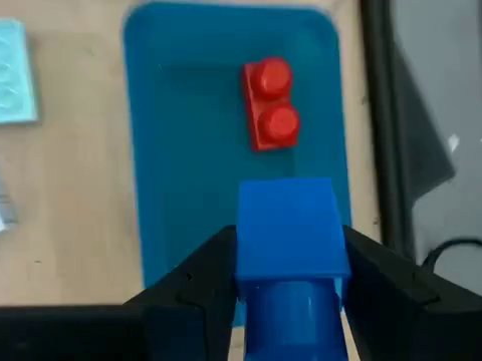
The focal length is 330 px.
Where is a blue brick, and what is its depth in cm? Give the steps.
Pixel: (291, 236)
Edge pixels: (236, 269), (348, 269)
Size in the image = 348 - 236 = 112 px
Real size ~ 2.8 cm
Distance = focal length * real size / size in the image = 330 * 2.8 / 112 = 8.2 cm
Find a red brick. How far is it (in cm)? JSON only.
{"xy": [271, 103], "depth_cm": 22.8}
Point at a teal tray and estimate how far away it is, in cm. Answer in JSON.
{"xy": [172, 150], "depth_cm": 23.8}
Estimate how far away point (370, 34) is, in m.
0.267
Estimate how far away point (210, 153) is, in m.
0.244
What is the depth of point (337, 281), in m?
0.083
